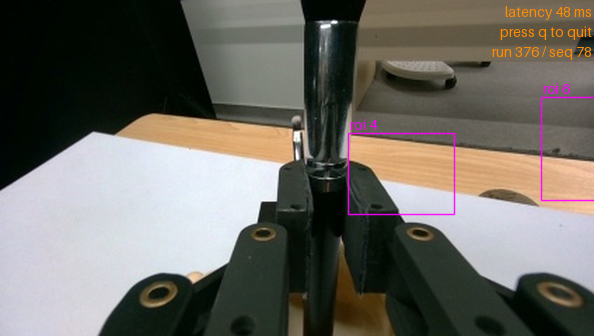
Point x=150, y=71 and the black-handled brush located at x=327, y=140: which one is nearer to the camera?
the black-handled brush located at x=327, y=140
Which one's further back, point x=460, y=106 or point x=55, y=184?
point x=460, y=106
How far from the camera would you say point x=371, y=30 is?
121.6 centimetres
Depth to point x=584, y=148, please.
114.4 centimetres
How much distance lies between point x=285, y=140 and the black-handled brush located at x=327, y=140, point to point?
31.6 centimetres
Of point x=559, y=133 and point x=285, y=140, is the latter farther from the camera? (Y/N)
N
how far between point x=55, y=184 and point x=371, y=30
118.3 centimetres
